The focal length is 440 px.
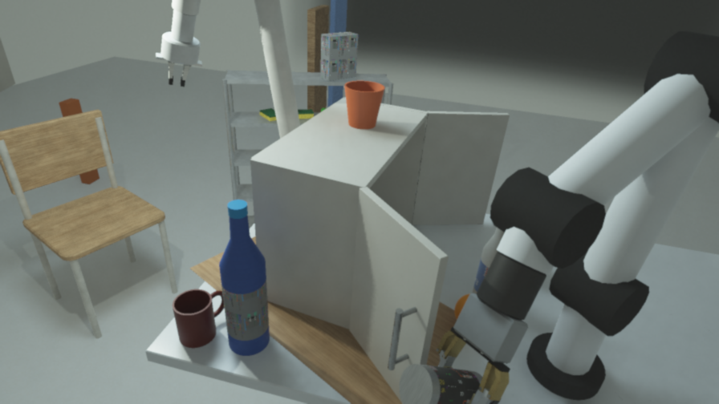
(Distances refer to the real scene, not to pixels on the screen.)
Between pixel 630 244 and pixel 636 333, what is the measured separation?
39.0 centimetres

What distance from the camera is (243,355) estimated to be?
81.2 cm

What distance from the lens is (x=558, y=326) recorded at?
77.9 cm

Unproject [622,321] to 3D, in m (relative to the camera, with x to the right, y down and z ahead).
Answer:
(0.414, 0.188, 0.698)

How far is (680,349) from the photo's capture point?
0.893 meters

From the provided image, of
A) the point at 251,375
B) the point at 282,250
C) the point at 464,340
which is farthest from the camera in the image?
the point at 282,250

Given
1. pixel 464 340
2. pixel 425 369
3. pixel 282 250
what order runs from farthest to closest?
pixel 282 250, pixel 464 340, pixel 425 369

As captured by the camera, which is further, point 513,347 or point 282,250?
point 282,250

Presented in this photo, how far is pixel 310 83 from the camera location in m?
2.003

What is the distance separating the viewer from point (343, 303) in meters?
0.857

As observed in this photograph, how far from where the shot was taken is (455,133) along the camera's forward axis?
109.7 centimetres

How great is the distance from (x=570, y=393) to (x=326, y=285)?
470 mm

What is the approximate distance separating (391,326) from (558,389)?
32.4 cm

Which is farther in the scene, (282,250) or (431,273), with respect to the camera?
(282,250)

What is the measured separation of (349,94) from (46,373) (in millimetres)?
1777

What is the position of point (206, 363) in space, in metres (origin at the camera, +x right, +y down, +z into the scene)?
(-0.274, 0.289, 0.794)

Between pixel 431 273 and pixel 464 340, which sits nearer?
pixel 431 273

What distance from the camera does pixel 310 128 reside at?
3.037 feet

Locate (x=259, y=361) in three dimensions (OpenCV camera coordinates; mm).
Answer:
(-181, 289, 805)

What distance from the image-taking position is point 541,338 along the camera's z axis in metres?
0.849

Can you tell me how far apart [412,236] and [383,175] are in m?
0.578

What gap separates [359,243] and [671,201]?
18.13 inches

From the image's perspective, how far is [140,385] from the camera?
1.767 metres
